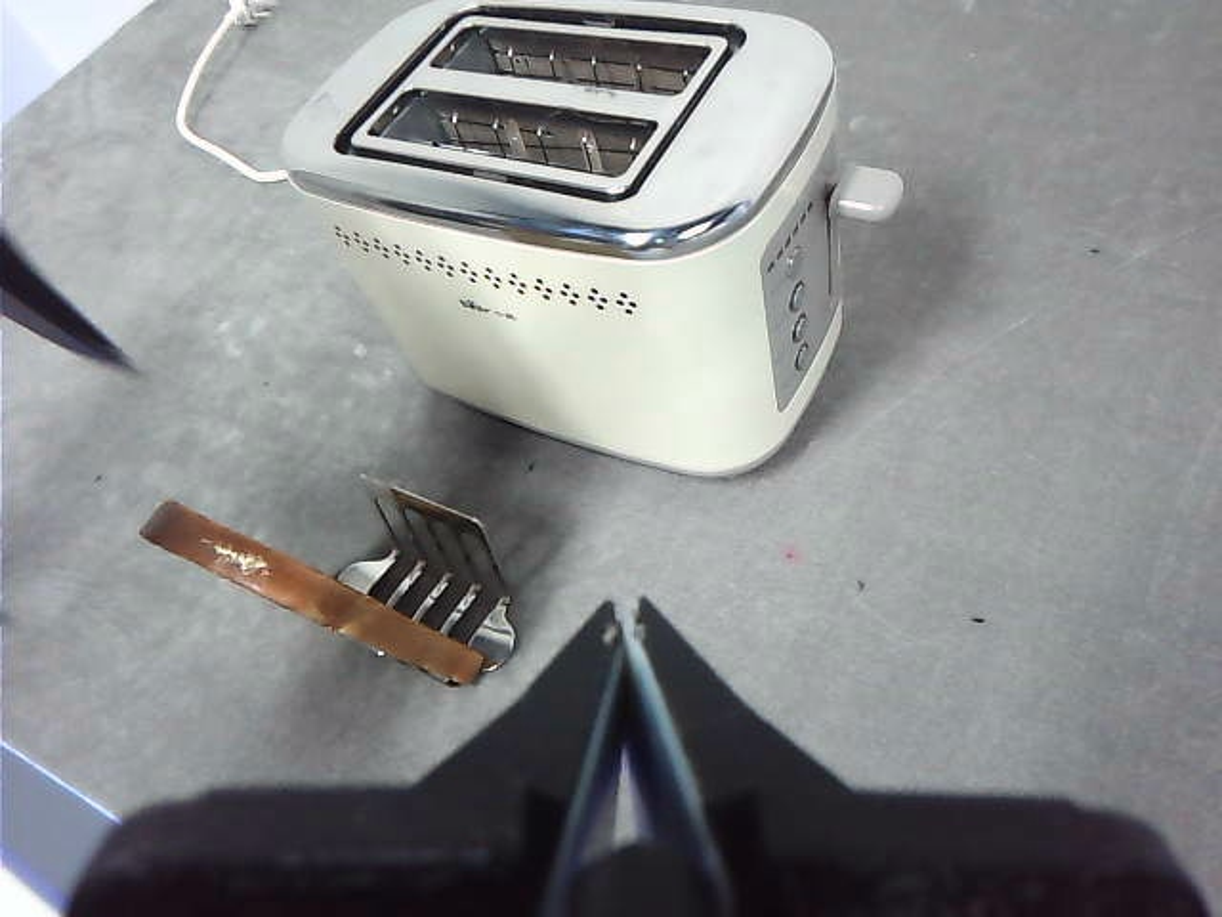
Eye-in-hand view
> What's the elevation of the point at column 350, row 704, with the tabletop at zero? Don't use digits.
zero centimetres
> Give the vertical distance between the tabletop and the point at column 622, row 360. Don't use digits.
eleven centimetres
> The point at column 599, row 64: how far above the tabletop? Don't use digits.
seventeen centimetres
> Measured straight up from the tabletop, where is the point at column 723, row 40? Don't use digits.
eighteen centimetres
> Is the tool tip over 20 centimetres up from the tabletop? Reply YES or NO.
YES
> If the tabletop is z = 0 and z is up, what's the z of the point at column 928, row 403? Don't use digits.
zero centimetres
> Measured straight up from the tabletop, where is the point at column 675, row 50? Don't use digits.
eighteen centimetres
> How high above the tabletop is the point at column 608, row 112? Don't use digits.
eighteen centimetres
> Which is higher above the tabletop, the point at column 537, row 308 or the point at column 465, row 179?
the point at column 465, row 179
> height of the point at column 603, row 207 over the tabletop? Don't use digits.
eighteen centimetres
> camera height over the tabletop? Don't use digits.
thirty-nine centimetres
